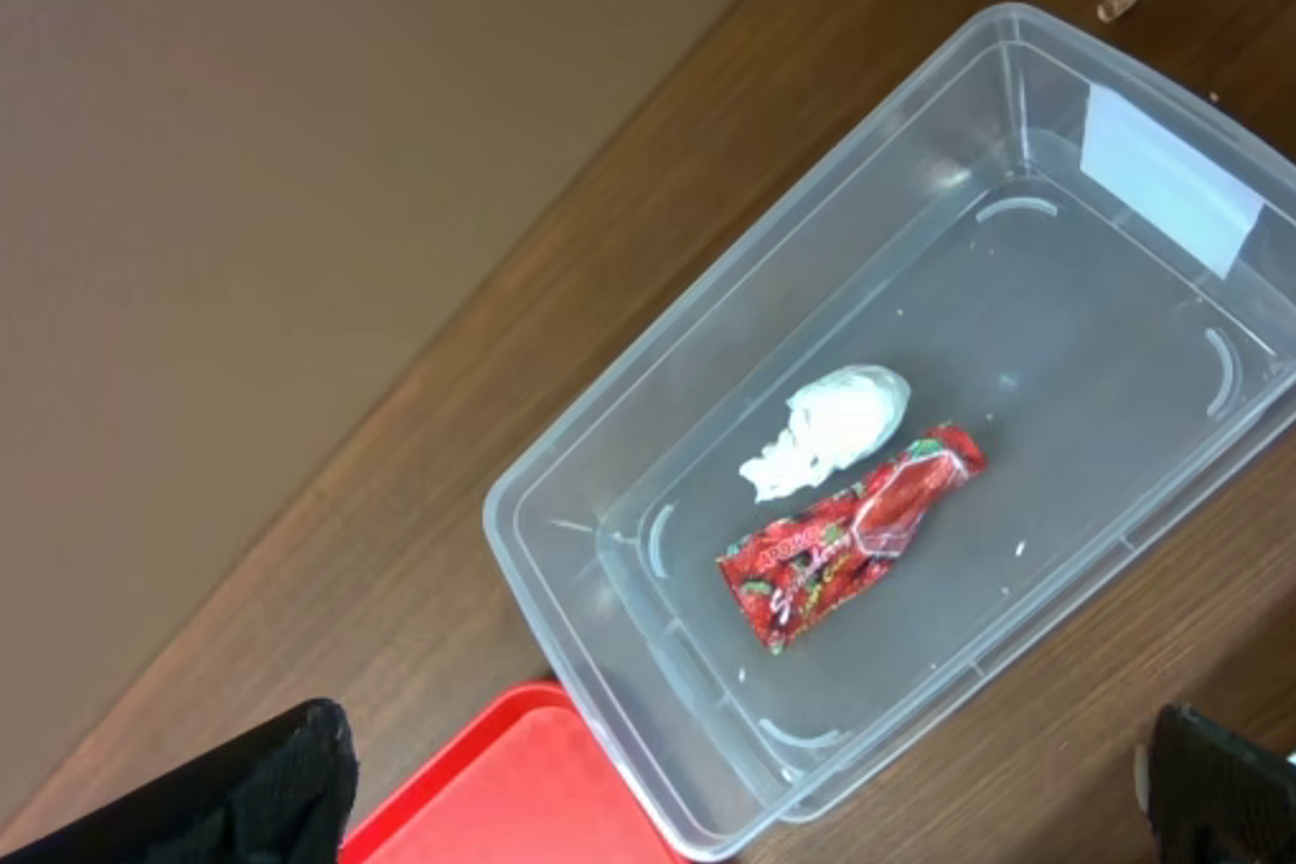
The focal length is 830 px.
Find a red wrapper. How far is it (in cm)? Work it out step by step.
Location: (819, 555)
Opposite edges: (741, 609), (975, 442)
Size in the image = √((975 - 741)² + (609 - 442)²) = 287 px
Real size ≈ 13.6 cm
Depth = focal length · real size / size in the image = 830 · 13.6 / 287 = 39.3 cm
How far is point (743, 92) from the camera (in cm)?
50.2
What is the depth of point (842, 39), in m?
0.485
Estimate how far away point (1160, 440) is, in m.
0.361
